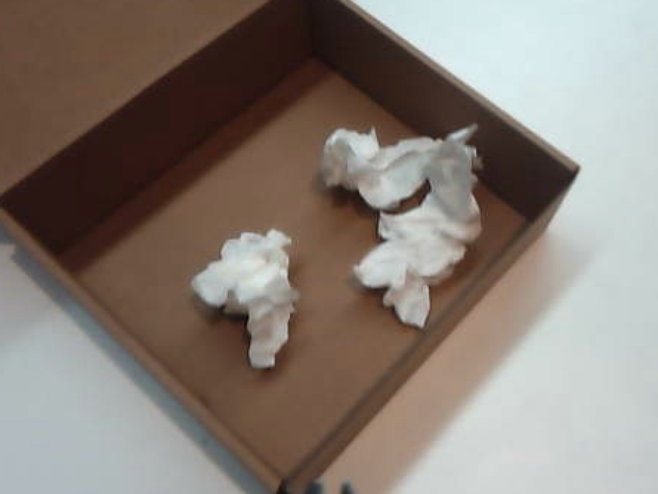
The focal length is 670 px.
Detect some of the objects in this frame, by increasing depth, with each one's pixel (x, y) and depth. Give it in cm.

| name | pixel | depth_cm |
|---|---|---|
| crumpled white tissue | [250, 275] | 32.3 |
| crumpled white tissue | [420, 246] | 34.6 |

